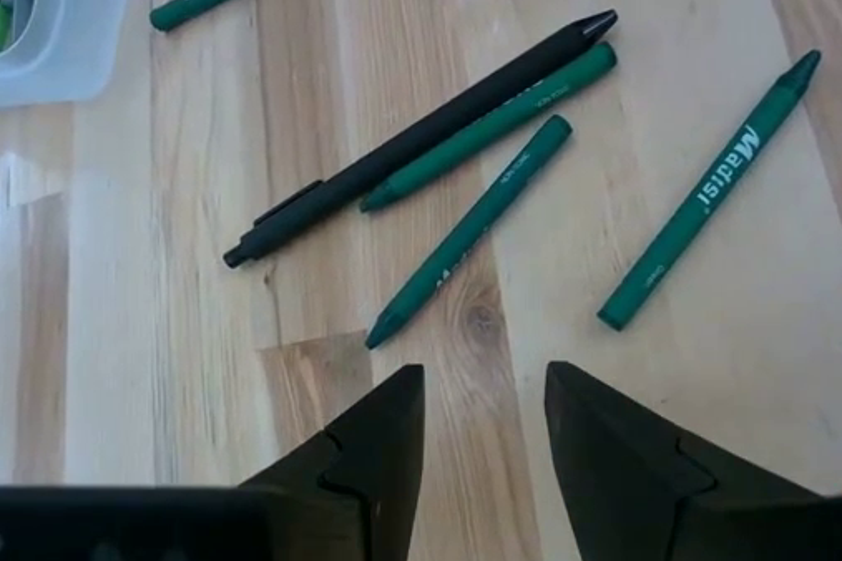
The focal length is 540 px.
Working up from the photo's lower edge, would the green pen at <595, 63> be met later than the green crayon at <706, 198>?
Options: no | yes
yes
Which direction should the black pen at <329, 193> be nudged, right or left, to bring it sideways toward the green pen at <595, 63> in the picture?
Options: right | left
right
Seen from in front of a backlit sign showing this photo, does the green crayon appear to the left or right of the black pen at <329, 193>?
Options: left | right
right
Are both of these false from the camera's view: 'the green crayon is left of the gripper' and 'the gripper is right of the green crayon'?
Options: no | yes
yes
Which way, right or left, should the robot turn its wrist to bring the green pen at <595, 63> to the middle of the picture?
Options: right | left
right
